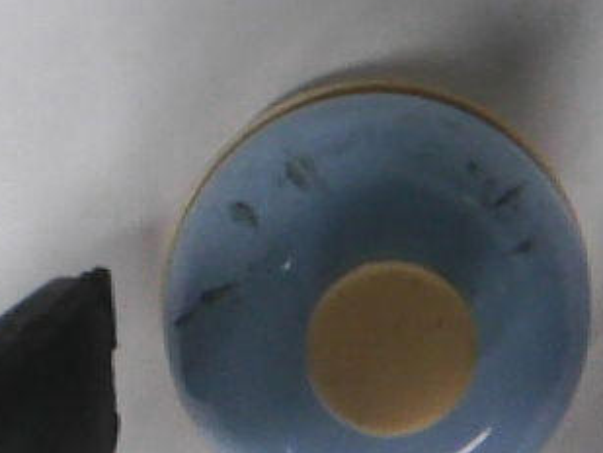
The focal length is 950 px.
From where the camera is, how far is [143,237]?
0.506 ft

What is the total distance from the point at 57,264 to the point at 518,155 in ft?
0.245

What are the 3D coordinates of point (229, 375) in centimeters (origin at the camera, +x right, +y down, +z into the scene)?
(-0.9, 1.8, 12.4)

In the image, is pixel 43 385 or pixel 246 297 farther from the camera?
pixel 246 297

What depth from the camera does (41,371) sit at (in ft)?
0.328

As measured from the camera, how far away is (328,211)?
121 millimetres

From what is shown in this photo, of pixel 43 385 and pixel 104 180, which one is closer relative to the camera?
pixel 43 385

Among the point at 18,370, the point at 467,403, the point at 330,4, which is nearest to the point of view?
the point at 18,370

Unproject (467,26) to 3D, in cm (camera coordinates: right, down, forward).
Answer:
(2.6, -3.1, 14.7)

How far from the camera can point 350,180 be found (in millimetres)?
122

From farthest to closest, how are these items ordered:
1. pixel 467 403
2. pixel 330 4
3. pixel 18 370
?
pixel 330 4 → pixel 467 403 → pixel 18 370

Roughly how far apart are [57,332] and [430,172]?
4.8cm

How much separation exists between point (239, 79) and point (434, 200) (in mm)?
45

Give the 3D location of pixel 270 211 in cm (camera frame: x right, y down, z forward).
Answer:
(-0.4, -0.2, 12.3)

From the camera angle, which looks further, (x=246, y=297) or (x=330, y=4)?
(x=330, y=4)

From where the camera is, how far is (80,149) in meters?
0.153

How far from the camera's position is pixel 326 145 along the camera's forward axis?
0.410ft

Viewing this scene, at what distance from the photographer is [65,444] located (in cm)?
10.6

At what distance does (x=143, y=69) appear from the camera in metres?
0.151

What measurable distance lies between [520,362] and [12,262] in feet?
0.268

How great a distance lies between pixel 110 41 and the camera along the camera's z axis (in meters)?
0.150

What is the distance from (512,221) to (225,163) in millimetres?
41

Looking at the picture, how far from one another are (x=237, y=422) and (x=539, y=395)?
0.124 feet
